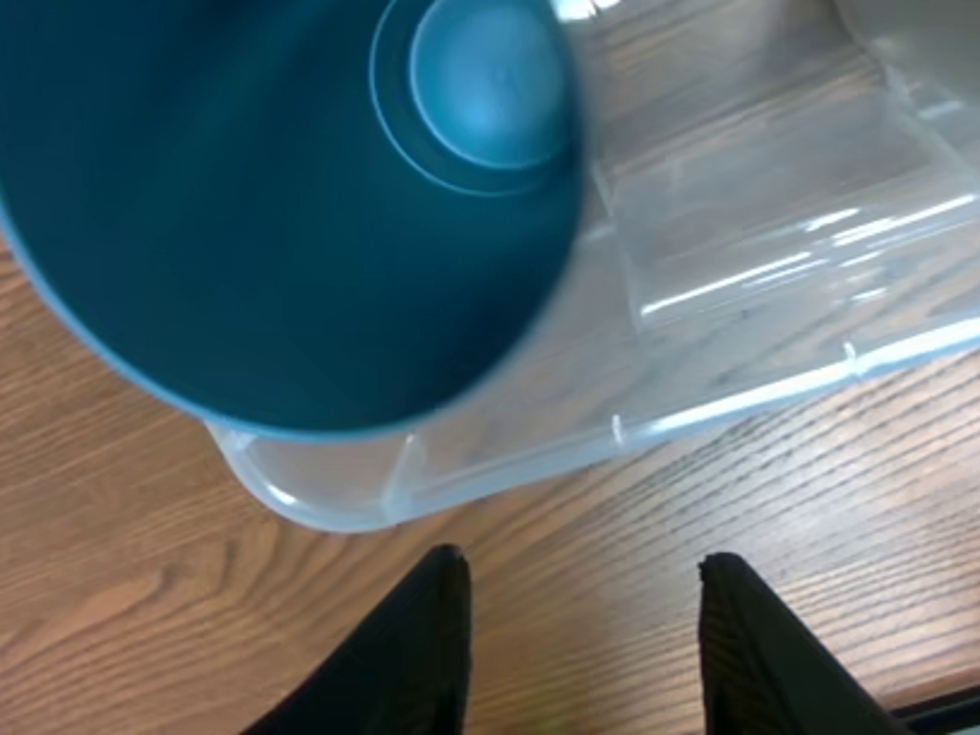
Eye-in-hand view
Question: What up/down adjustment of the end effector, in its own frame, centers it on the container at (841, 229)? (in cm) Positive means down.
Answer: 2.7

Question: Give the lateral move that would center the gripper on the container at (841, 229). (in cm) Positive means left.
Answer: -9.1

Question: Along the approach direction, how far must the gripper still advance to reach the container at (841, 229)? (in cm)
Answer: 19.5

